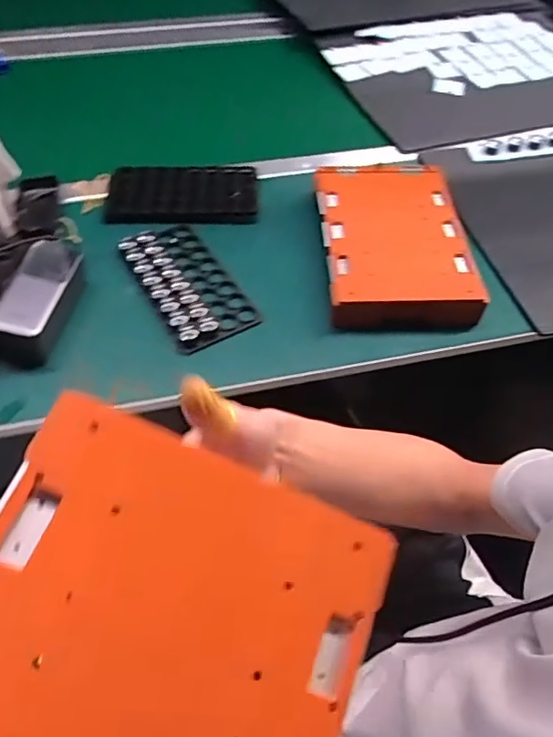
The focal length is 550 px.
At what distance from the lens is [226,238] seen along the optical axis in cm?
70.3

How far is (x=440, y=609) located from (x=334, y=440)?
23.7 centimetres

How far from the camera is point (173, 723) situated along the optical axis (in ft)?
0.694

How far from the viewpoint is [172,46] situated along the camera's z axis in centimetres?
97.2

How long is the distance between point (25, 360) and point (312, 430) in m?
0.338

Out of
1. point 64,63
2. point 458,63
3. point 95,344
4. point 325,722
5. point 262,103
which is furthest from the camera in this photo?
point 262,103

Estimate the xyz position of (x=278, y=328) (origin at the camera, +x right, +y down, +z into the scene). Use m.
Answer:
(0.003, -0.044, 0.606)

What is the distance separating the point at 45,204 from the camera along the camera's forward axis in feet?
2.398

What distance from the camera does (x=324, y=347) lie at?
1.974ft

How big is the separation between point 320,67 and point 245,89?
0.221m

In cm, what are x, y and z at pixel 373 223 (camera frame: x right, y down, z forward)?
(11.4, -16.9, 64.4)

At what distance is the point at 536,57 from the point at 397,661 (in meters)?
0.925

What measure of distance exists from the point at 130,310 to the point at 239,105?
73.5 centimetres

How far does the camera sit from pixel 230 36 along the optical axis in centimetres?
97.1

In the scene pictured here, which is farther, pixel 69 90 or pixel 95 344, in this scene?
pixel 69 90

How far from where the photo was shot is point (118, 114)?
1156 millimetres

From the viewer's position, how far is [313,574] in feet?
0.808

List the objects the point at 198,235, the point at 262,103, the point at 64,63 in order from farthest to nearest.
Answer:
the point at 262,103
the point at 64,63
the point at 198,235

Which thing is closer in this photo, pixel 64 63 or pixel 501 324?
pixel 501 324

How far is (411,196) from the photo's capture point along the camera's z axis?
0.667 m

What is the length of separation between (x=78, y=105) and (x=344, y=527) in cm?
112.8

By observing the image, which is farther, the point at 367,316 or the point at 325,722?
the point at 367,316

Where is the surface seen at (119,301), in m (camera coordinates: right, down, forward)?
(-0.175, -0.075, 0.615)
